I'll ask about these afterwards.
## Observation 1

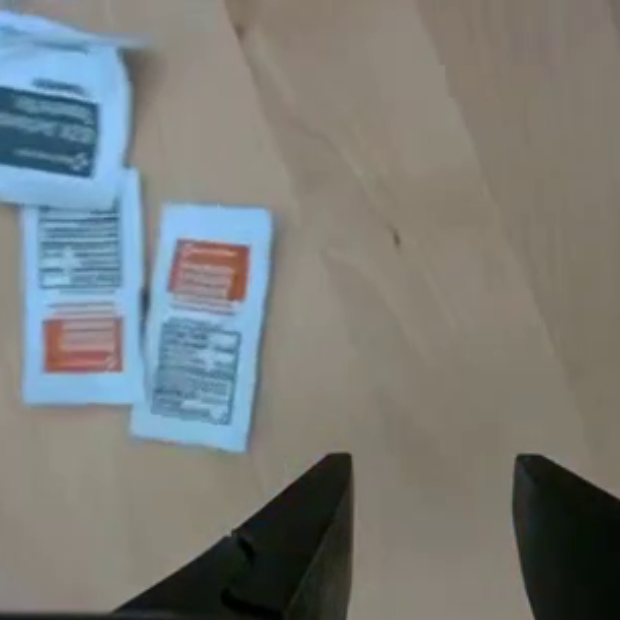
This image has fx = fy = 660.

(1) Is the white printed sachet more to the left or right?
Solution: Left
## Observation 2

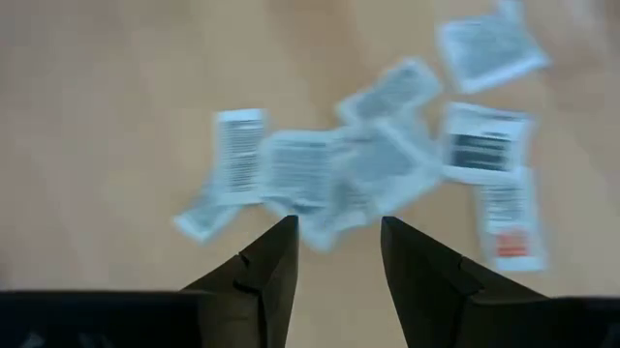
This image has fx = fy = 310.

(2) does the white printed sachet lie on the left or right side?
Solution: Right
